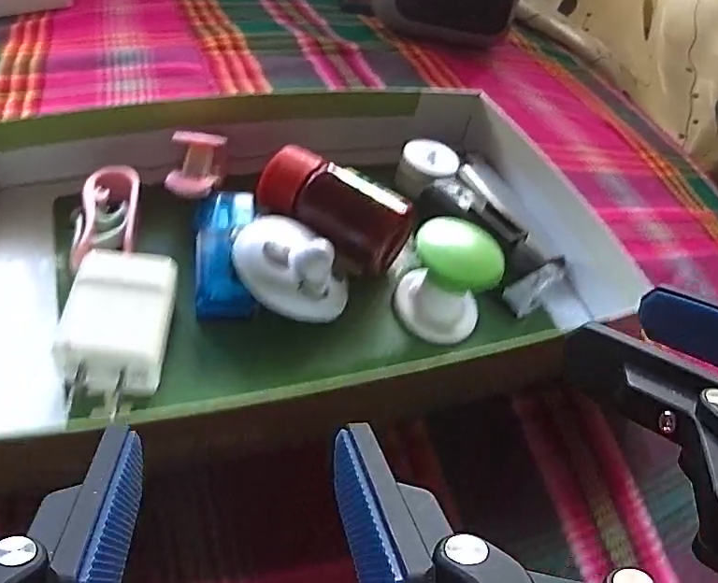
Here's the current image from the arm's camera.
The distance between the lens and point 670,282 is 0.278 m.
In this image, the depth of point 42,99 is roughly 0.263 m.
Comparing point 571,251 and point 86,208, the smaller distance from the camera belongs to point 86,208.
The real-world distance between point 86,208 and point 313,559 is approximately 0.142 m.
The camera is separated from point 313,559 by 0.148 m.
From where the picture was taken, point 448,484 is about 0.173 m away.
